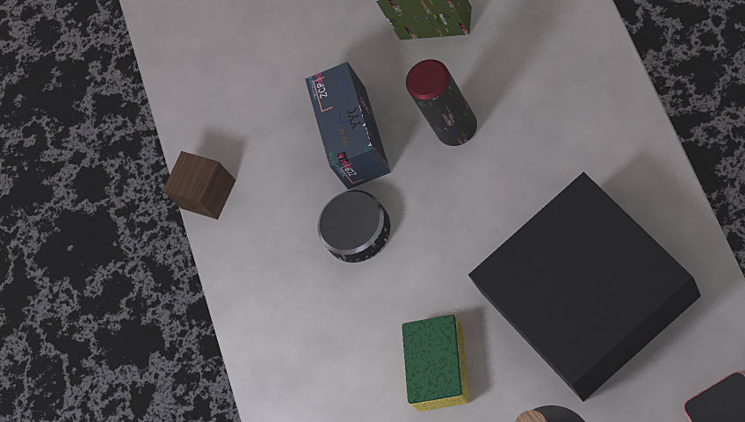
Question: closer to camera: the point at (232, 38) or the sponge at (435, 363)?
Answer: sponge at (435, 363)

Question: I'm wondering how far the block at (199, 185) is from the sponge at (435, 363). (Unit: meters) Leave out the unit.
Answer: 0.39

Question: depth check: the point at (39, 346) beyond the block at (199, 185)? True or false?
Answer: True.

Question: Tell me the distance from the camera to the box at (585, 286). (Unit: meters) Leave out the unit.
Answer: 1.89

